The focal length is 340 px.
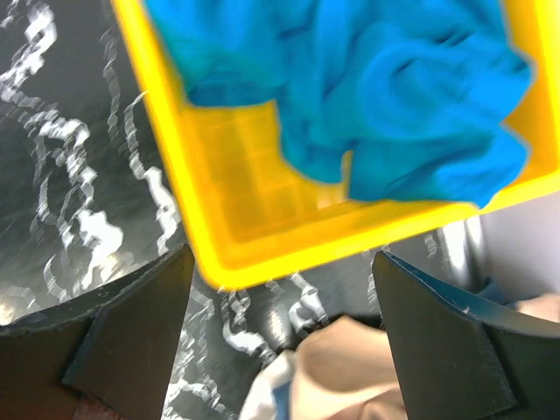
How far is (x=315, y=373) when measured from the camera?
0.793ft

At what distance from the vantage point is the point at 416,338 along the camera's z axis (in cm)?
10.0

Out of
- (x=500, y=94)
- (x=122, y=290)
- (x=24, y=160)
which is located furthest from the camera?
(x=24, y=160)

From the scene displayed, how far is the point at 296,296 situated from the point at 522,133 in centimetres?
20.2

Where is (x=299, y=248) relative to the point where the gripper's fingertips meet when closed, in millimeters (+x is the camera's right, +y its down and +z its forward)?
(12, 2, 64)

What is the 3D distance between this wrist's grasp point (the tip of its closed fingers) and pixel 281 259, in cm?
5.9

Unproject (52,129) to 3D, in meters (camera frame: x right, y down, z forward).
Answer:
(-0.168, -0.061, 0.246)

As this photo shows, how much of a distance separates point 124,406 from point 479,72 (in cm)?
21.7

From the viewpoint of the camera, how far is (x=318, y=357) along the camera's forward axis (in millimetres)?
256

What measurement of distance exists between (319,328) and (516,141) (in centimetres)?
19.1

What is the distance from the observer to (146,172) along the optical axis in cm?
25.5

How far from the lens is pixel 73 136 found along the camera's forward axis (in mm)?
247

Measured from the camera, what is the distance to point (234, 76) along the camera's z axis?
0.714ft

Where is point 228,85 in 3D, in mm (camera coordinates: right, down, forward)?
(-37, -87, 230)

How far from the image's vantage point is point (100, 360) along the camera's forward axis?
2.99 inches

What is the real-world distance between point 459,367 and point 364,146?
18.7cm

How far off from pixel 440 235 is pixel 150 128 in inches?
9.56

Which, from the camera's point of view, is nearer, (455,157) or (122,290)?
(122,290)

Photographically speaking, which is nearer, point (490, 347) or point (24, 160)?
point (490, 347)

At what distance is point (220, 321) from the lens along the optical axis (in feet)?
0.90

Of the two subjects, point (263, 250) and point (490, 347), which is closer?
point (490, 347)

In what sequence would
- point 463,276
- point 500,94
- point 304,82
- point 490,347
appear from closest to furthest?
1. point 490,347
2. point 500,94
3. point 304,82
4. point 463,276

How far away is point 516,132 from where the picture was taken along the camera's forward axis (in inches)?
9.39

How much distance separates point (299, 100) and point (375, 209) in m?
0.10

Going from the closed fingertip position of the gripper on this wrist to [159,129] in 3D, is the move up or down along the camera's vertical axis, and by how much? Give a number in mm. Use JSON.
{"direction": "up", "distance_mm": 67}

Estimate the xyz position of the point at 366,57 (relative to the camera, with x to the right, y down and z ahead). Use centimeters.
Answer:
(4.8, -9.0, 19.7)

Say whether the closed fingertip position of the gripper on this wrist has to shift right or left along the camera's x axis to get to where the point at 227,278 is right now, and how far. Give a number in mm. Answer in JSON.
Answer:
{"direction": "left", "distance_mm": 32}
